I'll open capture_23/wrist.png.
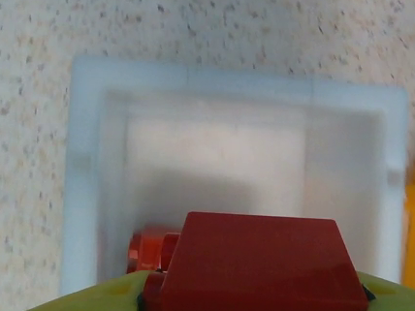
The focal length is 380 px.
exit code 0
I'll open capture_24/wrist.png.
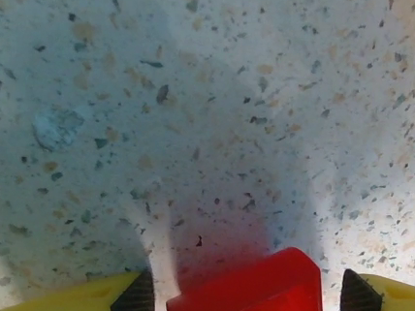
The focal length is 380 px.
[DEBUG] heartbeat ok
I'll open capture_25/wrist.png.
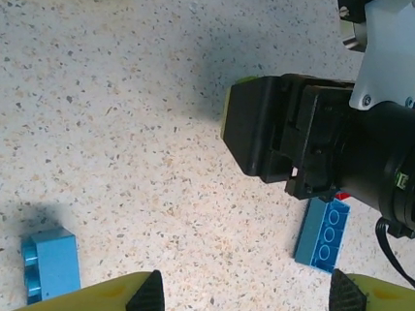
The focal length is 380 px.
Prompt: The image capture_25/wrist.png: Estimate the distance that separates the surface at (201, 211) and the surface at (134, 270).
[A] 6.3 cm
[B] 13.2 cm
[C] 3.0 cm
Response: [A] 6.3 cm

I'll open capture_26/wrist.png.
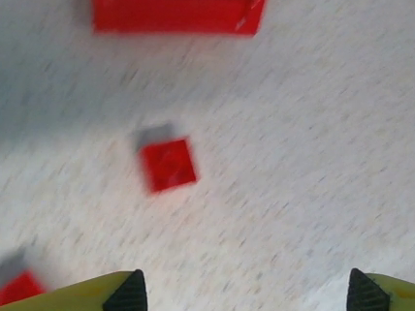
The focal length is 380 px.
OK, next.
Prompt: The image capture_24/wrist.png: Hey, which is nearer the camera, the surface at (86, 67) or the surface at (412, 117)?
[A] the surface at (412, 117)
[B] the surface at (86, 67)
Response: [B] the surface at (86, 67)

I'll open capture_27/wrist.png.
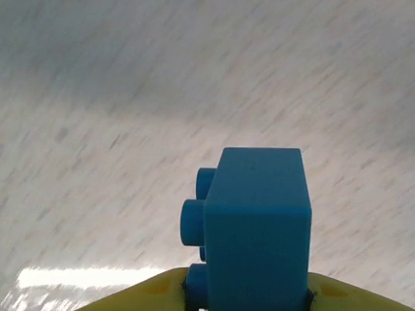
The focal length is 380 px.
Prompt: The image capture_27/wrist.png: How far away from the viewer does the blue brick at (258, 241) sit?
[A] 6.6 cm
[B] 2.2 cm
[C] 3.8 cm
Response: [A] 6.6 cm

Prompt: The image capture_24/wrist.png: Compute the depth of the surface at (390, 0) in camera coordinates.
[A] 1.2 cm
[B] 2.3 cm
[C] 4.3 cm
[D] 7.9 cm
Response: [D] 7.9 cm

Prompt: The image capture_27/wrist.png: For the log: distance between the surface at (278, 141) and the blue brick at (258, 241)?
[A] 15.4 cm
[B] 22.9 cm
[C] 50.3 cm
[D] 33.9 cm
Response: [A] 15.4 cm

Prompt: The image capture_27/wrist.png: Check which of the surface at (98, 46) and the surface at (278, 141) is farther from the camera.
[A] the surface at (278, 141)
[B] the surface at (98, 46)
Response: [A] the surface at (278, 141)

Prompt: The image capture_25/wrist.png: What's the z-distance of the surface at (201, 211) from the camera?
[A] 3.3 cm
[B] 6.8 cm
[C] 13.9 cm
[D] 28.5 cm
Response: [D] 28.5 cm

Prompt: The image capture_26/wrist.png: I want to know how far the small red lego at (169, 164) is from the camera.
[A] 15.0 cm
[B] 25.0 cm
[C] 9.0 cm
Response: [B] 25.0 cm

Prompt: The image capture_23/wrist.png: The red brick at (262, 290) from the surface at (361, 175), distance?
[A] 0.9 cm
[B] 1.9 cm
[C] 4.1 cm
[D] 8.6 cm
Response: [D] 8.6 cm

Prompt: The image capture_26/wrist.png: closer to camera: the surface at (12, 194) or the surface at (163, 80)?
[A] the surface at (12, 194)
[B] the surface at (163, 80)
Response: [A] the surface at (12, 194)

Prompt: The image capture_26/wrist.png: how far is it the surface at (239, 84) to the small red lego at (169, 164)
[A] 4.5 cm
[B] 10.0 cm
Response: [B] 10.0 cm

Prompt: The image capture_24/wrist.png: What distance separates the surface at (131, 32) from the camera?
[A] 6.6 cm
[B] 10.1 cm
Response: [A] 6.6 cm

